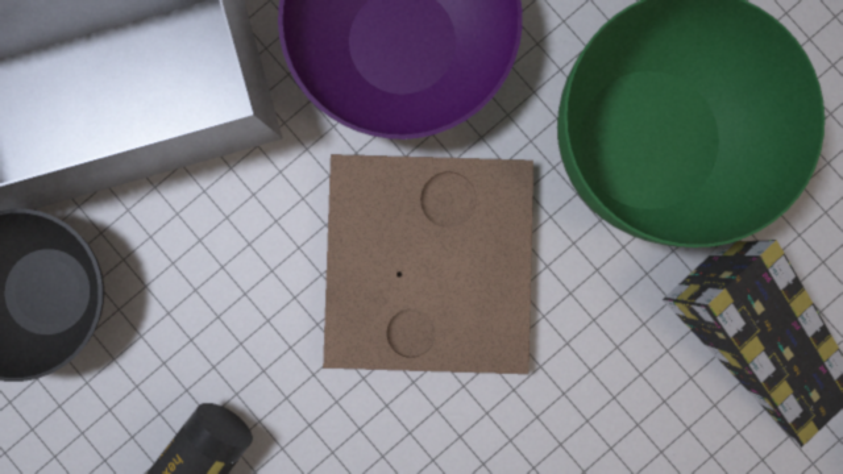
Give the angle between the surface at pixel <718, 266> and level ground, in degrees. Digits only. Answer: 90
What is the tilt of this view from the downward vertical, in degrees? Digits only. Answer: 2
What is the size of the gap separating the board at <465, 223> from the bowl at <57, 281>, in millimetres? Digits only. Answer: 168
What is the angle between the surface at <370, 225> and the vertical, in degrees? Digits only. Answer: 90
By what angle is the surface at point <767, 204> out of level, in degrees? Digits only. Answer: 82
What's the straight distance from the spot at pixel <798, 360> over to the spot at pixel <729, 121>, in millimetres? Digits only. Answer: 196
